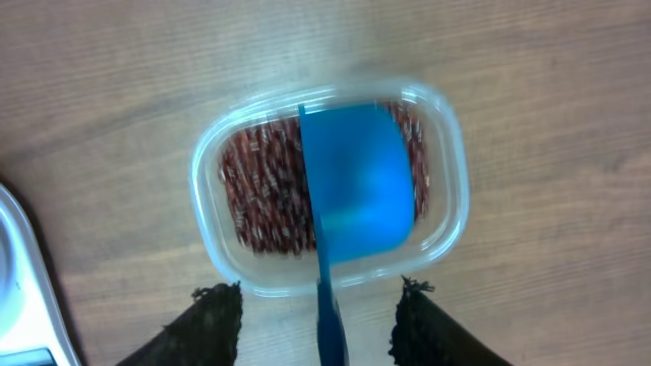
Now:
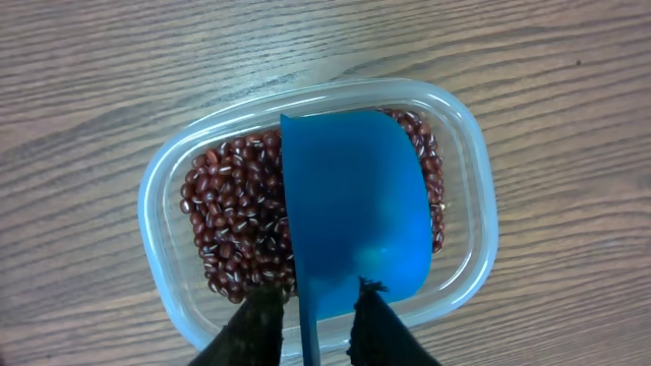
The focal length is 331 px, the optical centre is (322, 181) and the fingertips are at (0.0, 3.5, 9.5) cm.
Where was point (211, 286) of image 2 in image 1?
[240, 240]
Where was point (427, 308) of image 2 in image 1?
[411, 260]
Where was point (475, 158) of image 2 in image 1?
[453, 145]
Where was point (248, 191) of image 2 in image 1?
[272, 165]
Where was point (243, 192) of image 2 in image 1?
[268, 166]
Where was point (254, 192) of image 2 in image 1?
[276, 167]
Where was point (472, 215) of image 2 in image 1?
[450, 192]
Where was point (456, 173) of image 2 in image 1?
[438, 157]
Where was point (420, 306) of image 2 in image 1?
[405, 258]
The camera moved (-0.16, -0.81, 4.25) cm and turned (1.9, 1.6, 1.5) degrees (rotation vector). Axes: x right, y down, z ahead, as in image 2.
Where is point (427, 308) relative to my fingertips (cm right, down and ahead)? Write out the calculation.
In image 1: (411, 260)
Lens distortion: small
Corrected for the turn = (411, 260) rotated by (-1.9, -1.6, -1.5) degrees = (404, 269)
Shift in y = 269 − 308 = -39 px
Pixels from centre = 269 − 181 = 88 px
Depth = (focal length × move down − pixels from centre × move ahead) / shift = (331 × (-0.81) − 88 × 4.25) / (-39) = (-268.11 − 374) / (-39) = -642.11 / (-39) = 16.5 cm
Right of the camera = (x − centre x) × depth / focal length = (427 − 322) × 16.5 / 331 = 5.2 cm
Down from the camera = (y − centre y) × depth / focal length = (308 − 181) × 16.5 / 331 = 6.3 cm
From the fingertips = (right, down, depth) − fingertips = (5.2, 6.3, 16.5) − (0.0, 3.5, 9.5) = (5.2, 2.8, 7.0) cm
If I closed now, would that point be between the fingertips? no
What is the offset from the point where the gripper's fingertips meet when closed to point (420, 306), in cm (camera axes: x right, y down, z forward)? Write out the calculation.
In image 1: (405, 258)
Lens distortion: small
Corrected for the turn = (405, 258) rotated by (-1.9, -1.6, -1.5) degrees = (398, 267)
Shift in y = 267 − 306 = -39 px
Pixels from centre = 267 − 181 = 86 px
Depth = (focal length × move down − pixels from centre × move ahead) / shift = (331 × (-0.81) − 86 × 4.25) / (-39) = (-268.11 − 365.5) / (-39) = -633.61 / (-39) = 16.2 cm
Right of the camera = (x − centre x) × depth / focal length = (420 − 322) × 16.2 / 331 = 4.8 cm
Down from the camera = (y − centre y) × depth / focal length = (306 − 181) × 16.2 / 331 = 6.1 cm
From the fingertips = (right, down, depth) − fingertips = (4.8, 6.1, 16.2) − (0.0, 3.5, 9.5) = (4.8, 2.6, 6.7) cm
If I closed now, would that point be between the fingertips? no
